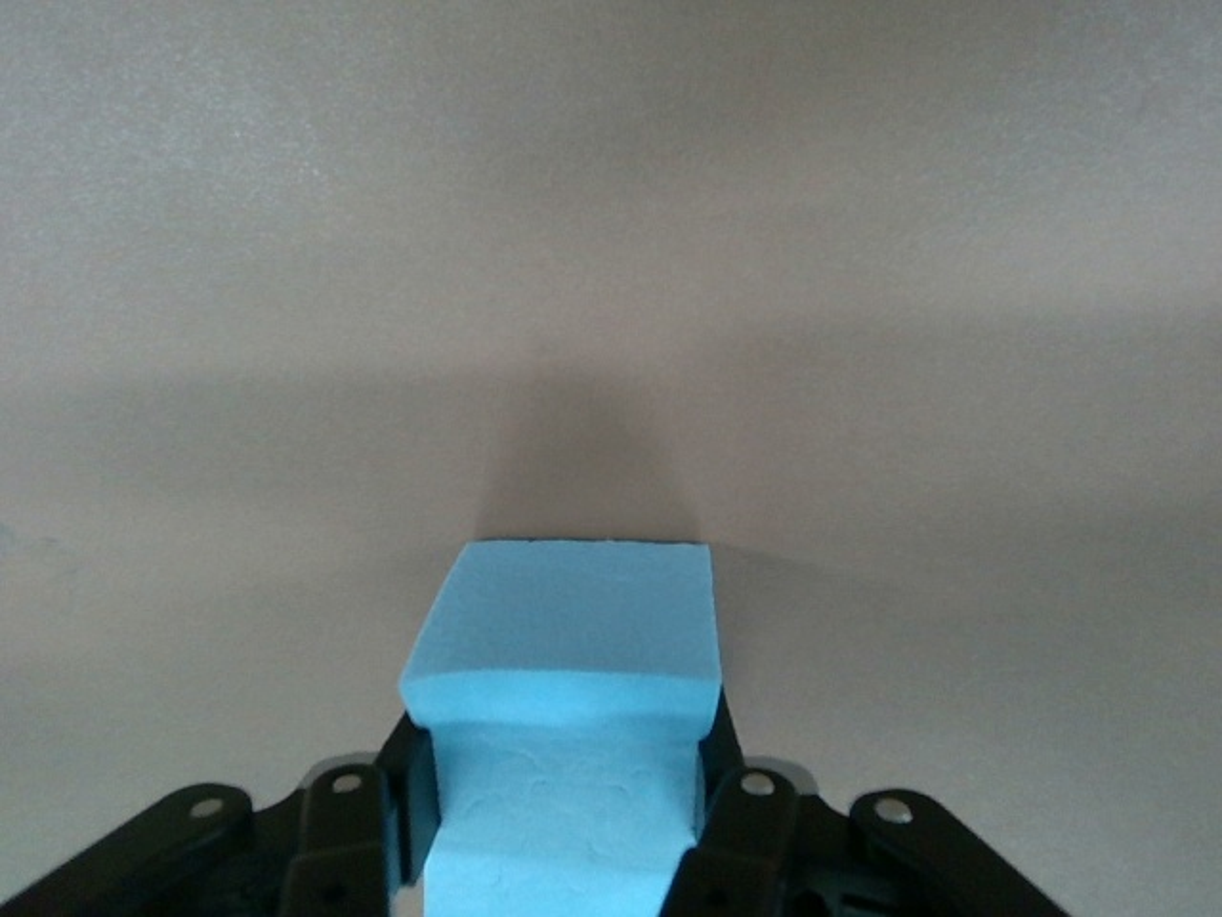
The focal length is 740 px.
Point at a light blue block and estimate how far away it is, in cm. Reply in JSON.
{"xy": [562, 679], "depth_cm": 13.0}
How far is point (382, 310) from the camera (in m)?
0.168
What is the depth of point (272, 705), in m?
0.200
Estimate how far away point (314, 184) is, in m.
0.161
